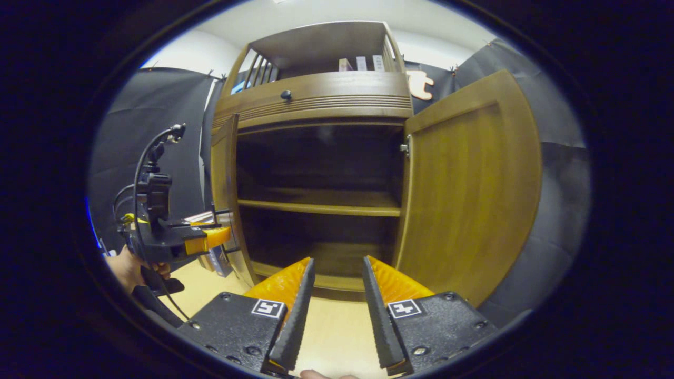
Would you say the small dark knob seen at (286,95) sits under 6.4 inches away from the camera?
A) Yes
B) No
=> B
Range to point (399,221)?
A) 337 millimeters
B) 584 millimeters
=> A
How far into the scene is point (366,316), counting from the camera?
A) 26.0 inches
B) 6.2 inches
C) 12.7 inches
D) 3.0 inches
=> C
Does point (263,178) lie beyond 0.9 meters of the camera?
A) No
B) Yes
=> A
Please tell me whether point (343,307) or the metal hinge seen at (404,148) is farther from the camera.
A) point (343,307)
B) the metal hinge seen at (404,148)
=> A
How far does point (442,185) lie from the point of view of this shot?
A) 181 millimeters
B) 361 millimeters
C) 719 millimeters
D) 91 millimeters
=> A
